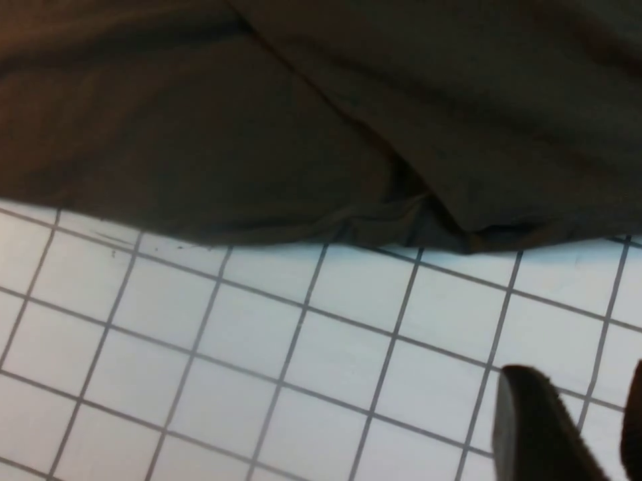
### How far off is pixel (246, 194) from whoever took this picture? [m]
~0.331 meters

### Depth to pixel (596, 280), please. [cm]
~29.2 centimeters

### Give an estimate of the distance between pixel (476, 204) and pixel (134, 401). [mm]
~202 millimeters

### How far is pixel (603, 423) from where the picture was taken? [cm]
~27.8 centimeters

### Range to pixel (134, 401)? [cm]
~31.9 centimeters

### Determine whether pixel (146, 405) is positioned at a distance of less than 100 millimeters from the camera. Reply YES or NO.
NO

